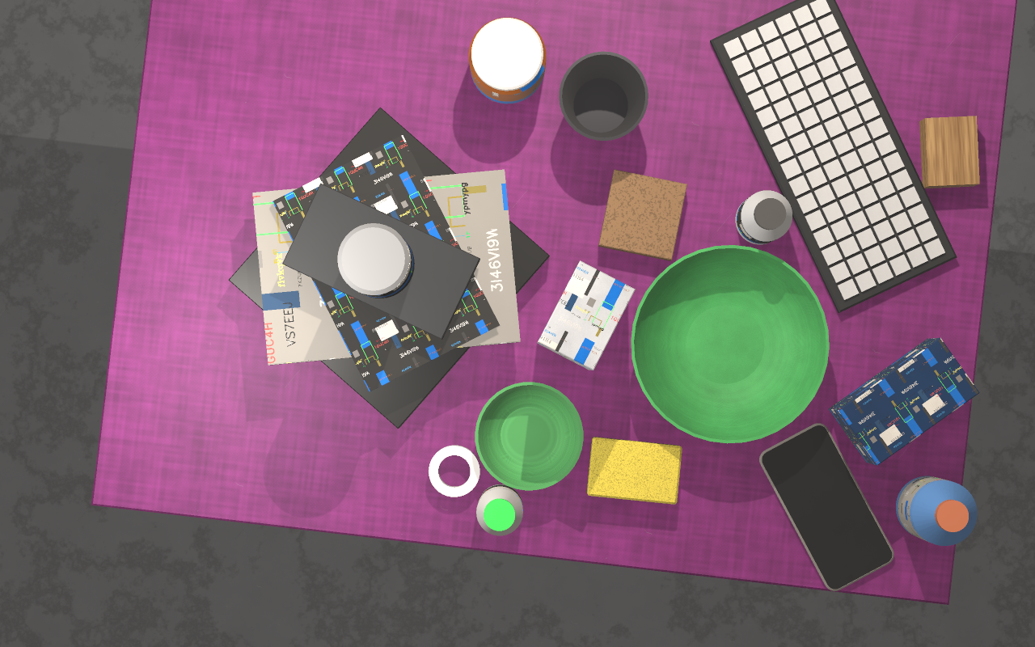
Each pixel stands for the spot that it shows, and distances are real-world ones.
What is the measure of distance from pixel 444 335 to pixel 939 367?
1.576 ft

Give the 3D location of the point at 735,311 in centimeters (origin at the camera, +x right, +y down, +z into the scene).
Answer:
(21.8, -1.2, 257.2)

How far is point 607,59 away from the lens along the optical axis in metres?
2.504

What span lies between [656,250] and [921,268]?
0.266 metres

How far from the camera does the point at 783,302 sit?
2.556m

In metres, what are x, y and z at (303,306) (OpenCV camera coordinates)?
(-0.209, -0.017, 2.510)

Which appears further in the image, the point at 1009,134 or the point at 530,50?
the point at 1009,134

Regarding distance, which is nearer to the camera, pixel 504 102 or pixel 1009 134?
pixel 504 102

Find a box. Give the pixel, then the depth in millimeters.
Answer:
(904,400), 2492 millimeters

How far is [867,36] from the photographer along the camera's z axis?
258.0cm

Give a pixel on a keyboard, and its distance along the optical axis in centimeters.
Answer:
(833,150), 256.2 centimeters

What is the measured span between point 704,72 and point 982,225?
1.041 feet

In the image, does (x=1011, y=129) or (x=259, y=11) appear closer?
(x=259, y=11)

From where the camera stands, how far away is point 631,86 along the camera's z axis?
2.539 meters

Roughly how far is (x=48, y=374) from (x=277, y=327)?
0.954 meters

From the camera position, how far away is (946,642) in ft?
11.074

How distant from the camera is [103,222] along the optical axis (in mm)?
3385

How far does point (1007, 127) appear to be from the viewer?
3.387m

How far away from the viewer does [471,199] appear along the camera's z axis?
251.2 cm
